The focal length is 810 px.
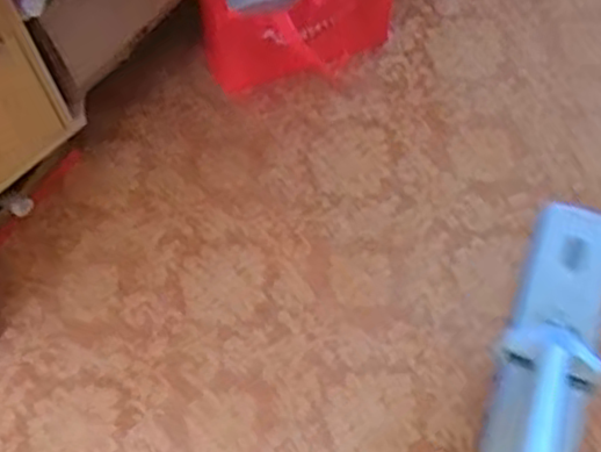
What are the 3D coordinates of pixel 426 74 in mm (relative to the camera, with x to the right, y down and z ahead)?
(216, -259, 1391)

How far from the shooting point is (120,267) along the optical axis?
1.291 m

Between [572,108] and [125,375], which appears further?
[572,108]

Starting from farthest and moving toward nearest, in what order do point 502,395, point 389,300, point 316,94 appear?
point 316,94
point 389,300
point 502,395

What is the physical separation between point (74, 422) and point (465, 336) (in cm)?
57.9

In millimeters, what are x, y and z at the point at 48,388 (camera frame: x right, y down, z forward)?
(-371, 238, 1202)

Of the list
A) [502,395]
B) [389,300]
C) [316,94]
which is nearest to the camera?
[502,395]

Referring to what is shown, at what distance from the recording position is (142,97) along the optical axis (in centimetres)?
138.2

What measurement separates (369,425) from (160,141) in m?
0.582

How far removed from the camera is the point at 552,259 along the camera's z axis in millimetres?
1209

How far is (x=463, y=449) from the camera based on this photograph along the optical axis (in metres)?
1.138

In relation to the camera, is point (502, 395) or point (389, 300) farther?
point (389, 300)

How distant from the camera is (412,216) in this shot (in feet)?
4.227

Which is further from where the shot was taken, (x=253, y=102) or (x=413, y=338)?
(x=253, y=102)

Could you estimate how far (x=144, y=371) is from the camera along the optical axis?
121.5 cm

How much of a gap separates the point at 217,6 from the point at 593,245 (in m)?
0.675

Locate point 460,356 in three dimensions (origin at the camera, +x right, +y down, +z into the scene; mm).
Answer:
(231, 188, 1183)

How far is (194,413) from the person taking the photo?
1186 millimetres

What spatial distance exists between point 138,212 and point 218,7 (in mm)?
352

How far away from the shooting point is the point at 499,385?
1.129 metres

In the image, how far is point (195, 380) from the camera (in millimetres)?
1204

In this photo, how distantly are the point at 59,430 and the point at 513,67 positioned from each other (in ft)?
3.055

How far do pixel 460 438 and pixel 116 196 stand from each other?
657 mm
